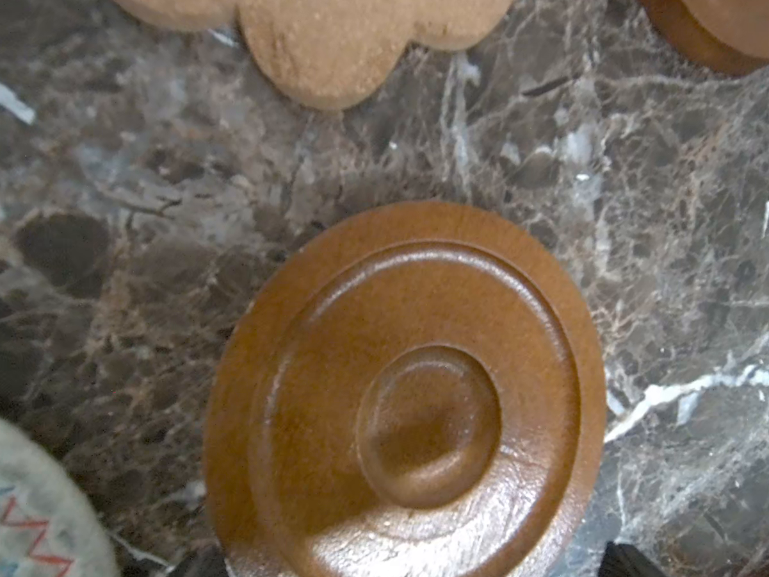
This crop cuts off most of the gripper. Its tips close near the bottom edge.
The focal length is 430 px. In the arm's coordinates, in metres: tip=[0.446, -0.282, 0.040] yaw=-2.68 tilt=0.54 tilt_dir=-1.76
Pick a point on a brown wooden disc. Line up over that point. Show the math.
Brown wooden disc: pixel (405, 435)
Spot straight below the gripper: (388, 535)
Gap right in the picture ≈ 0.006 m
Gap up in the picture ≈ 0.023 m
Picture right, in the arm's axes = (cos(yaw), sin(yaw)) = (cos(-2.68), sin(-2.68)) = (-0.895, -0.445)
Picture up, in the arm's axes = (-sin(yaw), cos(yaw)) = (0.445, -0.895)
Move = gap right * picture right + gap up * picture up = 0.006 * (-0.895, -0.445) + 0.023 * (0.445, -0.895) = (0.005, -0.023) m
Goal = tip + move = (0.446, -0.282) + (0.005, -0.023) = (0.451, -0.305) m
Distance to move = sqrt(0.005^2 + (-0.023)^2) = 0.024 m
Lined up to begin with (within 0.02 m)? 0.024 >= 0.02, so no
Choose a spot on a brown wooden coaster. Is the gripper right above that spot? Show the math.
Brown wooden coaster: pixel (328, 2)
Spot straight below the gripper: (388, 535)
Gap right in the picture ≈ -0.015 m
Gap up in the picture ≈ 0.119 m
Picture right, in the arm's axes = (cos(yaw), sin(yaw)) = (cos(-2.68), sin(-2.68)) = (-0.895, -0.445)
Picture up, in the arm's axes = (-sin(yaw), cos(yaw)) = (0.445, -0.895)
Move = gap right * picture right + gap up * picture up = -0.015 * (-0.895, -0.445) + 0.119 * (0.445, -0.895) = (0.066, -0.100) m
Goal = tip + move = (0.446, -0.282) + (0.066, -0.100) = (0.512, -0.382) m
Distance to move = sqrt(0.066^2 + (-0.100)^2) = 0.120 m
Lined up (within 0.02 m)? 0.120 >= 0.02, so no
